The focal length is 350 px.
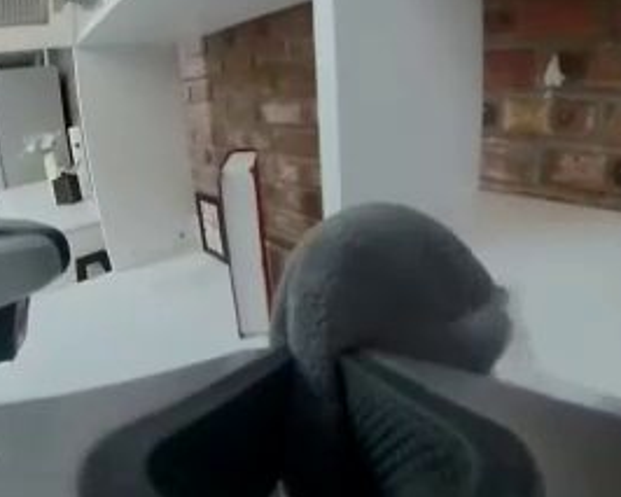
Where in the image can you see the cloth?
(381, 278)

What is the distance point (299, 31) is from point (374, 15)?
44.5 centimetres

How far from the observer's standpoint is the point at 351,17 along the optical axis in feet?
0.53

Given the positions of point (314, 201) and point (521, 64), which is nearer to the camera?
point (521, 64)

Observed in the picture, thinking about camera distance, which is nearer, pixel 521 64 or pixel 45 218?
pixel 521 64

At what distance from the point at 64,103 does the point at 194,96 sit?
1.99 metres

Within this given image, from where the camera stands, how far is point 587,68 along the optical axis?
0.942ft

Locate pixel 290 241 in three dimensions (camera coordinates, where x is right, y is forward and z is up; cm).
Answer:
(-4.4, 77.8, 1.4)

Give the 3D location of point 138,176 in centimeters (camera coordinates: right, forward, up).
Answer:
(-39.9, 76.0, 15.5)

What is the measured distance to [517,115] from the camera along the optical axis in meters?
0.36

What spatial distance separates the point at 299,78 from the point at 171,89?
358 millimetres

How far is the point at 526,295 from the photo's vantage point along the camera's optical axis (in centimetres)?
19.3

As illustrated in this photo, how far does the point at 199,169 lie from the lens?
97.1 centimetres

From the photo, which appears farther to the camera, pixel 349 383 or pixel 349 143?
pixel 349 143

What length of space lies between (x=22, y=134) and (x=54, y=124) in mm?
237

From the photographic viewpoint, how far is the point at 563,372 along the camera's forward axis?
0.14 m

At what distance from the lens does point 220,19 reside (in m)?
0.52

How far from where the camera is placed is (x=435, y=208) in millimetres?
292
